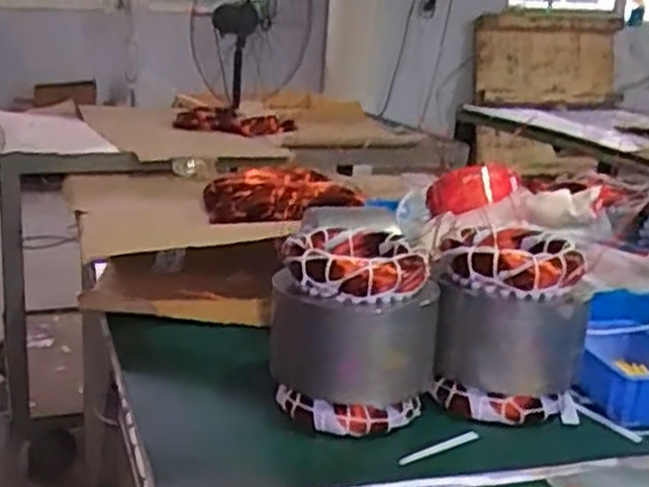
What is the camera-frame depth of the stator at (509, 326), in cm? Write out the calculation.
Opposite edges: (511, 226), (511, 424)
Real size parallel to the image plane ≈ 19.4 cm
Size in pixels = 424 − 226 = 198 px
Focal length ≈ 810 px
Distance = focal length × real size / size in pixels = 810 × 19.4 / 198 = 79.4 cm
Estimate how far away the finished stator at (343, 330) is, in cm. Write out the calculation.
Opposite edges: (354, 229), (354, 436)
Real size parallel to the image plane ≈ 19.9 cm
Size in pixels = 436 − 229 = 207 px
Distance = focal length × real size / size in pixels = 810 × 19.9 / 207 = 77.9 cm
